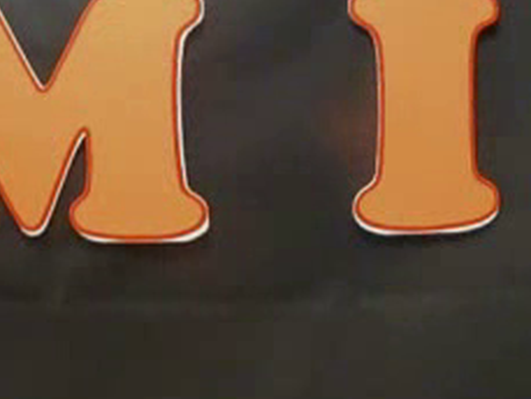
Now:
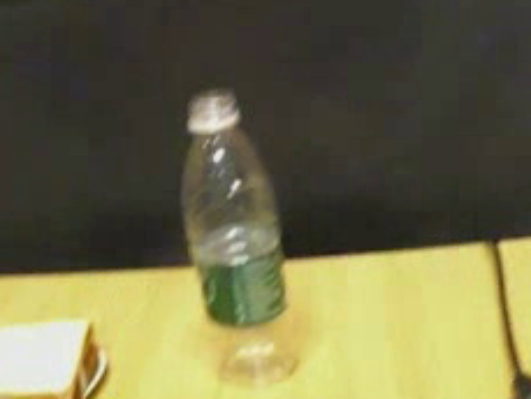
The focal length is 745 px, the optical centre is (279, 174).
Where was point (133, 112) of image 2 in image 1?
[4, 393]
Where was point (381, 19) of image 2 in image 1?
[208, 344]
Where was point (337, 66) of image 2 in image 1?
[169, 379]
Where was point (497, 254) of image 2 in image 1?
out of view
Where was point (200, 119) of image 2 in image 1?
out of view
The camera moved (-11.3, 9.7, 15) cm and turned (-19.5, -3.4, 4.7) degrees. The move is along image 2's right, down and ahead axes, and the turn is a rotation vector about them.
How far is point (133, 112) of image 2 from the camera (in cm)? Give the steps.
Match in image 1: (4, 393)
Lens distortion: too large to triangulate
Depth ≈ 69.5 cm
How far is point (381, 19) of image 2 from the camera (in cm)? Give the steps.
Match in image 1: (208, 344)
Lens distortion: too large to triangulate
Depth ≈ 65.0 cm
